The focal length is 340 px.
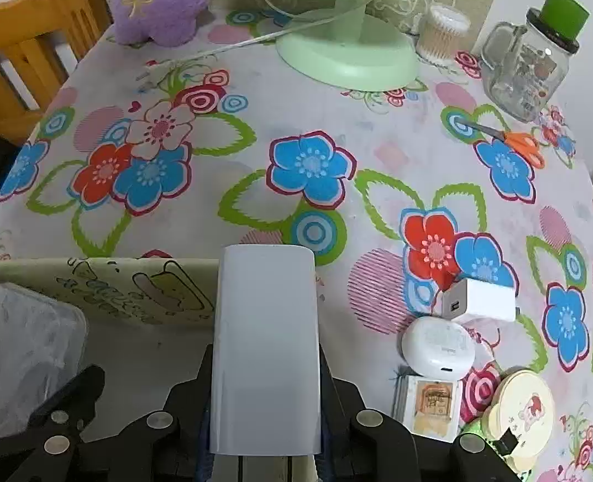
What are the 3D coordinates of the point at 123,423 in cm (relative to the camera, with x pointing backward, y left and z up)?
(-17.7, 11.1, -11.8)

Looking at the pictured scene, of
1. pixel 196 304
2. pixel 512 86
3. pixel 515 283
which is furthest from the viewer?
pixel 512 86

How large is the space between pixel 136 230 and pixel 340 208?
16.4 centimetres

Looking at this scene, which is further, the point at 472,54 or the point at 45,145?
the point at 472,54

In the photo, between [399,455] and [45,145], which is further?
[45,145]

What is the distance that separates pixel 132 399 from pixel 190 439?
0.154m

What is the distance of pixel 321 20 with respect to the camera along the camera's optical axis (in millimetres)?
346

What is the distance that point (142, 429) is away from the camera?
0.066m

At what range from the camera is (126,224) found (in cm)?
25.1

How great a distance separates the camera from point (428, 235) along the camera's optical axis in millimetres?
268

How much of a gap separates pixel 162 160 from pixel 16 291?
7.46 inches

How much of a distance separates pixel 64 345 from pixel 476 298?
0.241m

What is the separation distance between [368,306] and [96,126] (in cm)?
31.4

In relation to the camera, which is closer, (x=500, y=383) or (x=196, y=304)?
(x=196, y=304)

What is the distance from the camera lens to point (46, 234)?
9.51 inches

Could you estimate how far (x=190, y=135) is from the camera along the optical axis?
295 mm

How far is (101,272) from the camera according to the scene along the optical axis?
0.137 meters

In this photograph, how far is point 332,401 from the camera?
0.084 meters

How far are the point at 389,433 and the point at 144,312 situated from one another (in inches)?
5.97

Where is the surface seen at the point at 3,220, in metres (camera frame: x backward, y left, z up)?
(-0.245, 0.288, 0.028)

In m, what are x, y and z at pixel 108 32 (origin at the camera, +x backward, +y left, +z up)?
(-0.384, 0.269, 0.324)

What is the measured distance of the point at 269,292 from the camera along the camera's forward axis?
88 mm

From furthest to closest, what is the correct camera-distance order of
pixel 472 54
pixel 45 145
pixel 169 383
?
pixel 472 54 → pixel 45 145 → pixel 169 383
